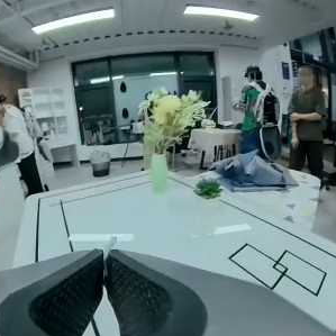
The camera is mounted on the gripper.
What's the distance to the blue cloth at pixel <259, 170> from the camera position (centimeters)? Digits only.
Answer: 92
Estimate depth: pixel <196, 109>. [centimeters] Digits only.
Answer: 48
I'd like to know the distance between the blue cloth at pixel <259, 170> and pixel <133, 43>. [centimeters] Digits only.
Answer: 374
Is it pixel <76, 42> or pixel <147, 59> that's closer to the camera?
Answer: pixel <76, 42>
